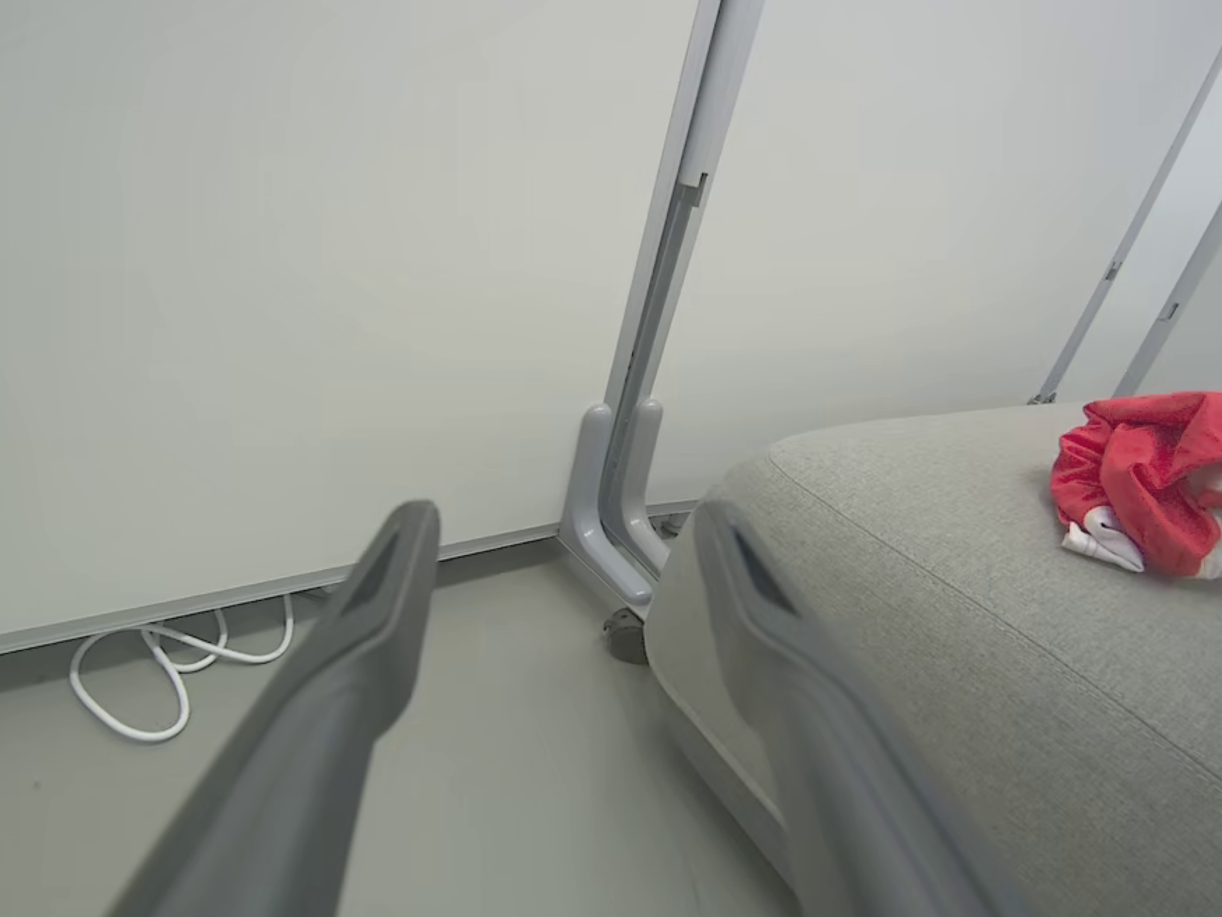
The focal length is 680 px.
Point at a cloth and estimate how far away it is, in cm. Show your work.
Location: (1196, 475)
Edges: (1208, 578), (1219, 392)
Size in pixels = √((1219 − 1208)² + (578 − 392)²) = 186 px
Physical size ≈ 10.9 cm
Depth = focal length × physical size / size in pixels = 680 × 10.9 / 186 = 39.8 cm
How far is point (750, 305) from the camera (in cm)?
81.6
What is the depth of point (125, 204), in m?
0.439
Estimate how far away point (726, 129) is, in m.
0.670
